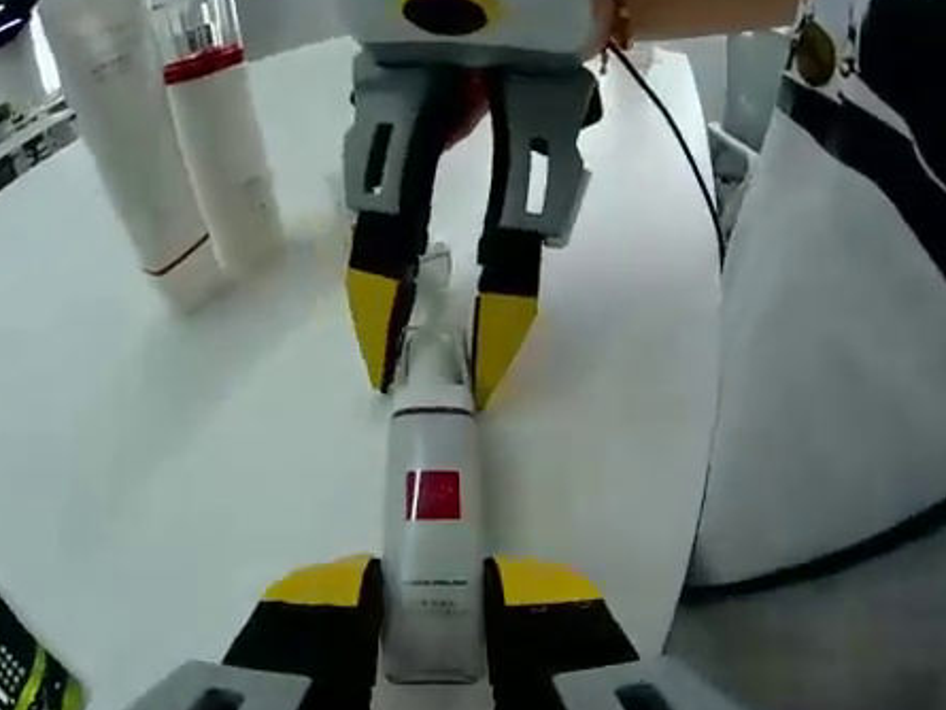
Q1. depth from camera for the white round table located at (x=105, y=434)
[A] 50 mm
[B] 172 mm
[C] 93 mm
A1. [B]

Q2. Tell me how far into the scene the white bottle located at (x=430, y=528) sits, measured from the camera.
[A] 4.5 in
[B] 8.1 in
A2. [A]

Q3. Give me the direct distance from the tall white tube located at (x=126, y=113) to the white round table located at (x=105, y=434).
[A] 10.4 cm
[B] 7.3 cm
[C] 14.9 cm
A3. [C]

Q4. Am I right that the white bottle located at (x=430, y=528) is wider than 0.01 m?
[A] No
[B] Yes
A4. [B]

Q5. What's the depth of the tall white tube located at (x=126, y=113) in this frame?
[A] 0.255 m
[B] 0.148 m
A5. [B]

